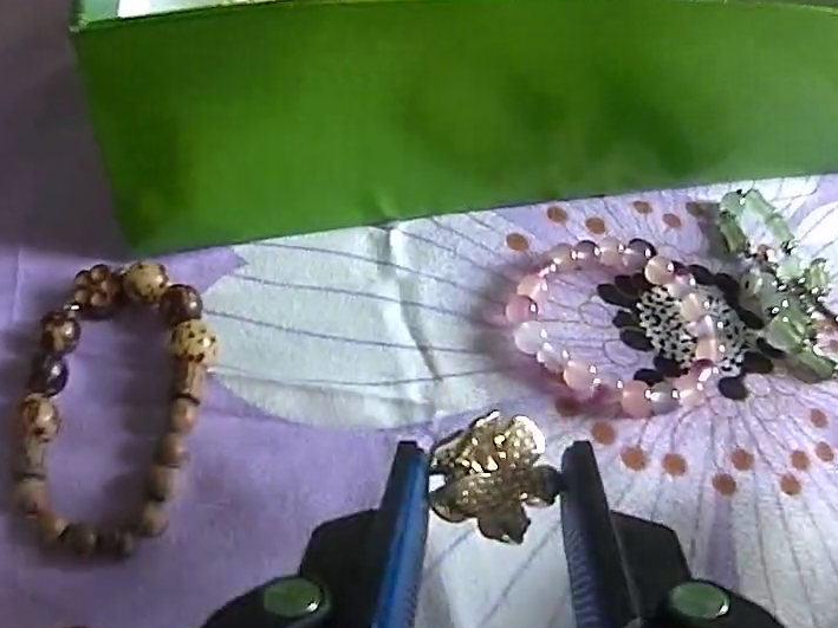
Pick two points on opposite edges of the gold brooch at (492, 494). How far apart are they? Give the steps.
Real size ≈ 2.3 cm
Opposite edges: (492, 410), (492, 541)
Size in pixels = 541 - 410 = 131 px
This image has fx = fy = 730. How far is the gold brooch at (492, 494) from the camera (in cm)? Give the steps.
Distance from the camera = focal length · real size / size in pixels = 730 · 2.3 / 131 = 12.8 cm
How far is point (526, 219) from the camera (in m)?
0.208
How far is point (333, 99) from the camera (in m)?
0.155
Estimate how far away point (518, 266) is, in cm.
19.7
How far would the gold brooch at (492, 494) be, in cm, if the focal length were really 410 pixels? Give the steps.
Distance from the camera = focal length · real size / size in pixels = 410 · 2.3 / 131 = 7.2 cm
